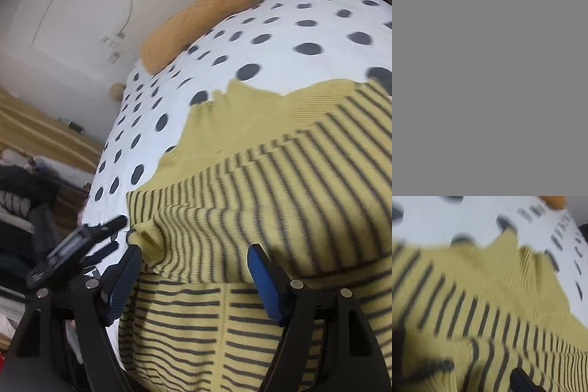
distant one of the point at (574, 350), the point at (522, 241): the point at (522, 241)
distant one of the point at (410, 325), the point at (464, 231): the point at (464, 231)
camera range to the point at (400, 289): 15.0 cm
point-to-point distance the point at (574, 350)–the point at (410, 325): 31.5 cm
